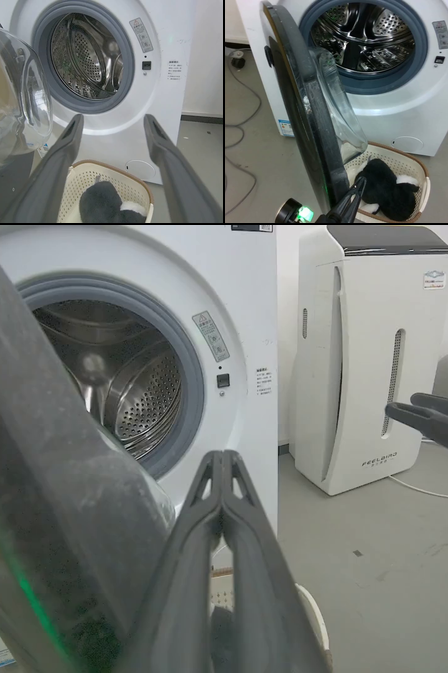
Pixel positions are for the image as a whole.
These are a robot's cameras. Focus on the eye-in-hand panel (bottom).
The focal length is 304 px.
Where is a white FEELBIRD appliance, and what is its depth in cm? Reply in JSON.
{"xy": [368, 350], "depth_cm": 77.1}
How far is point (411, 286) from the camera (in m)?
0.749
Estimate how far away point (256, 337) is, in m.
0.485
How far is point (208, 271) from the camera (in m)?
0.423
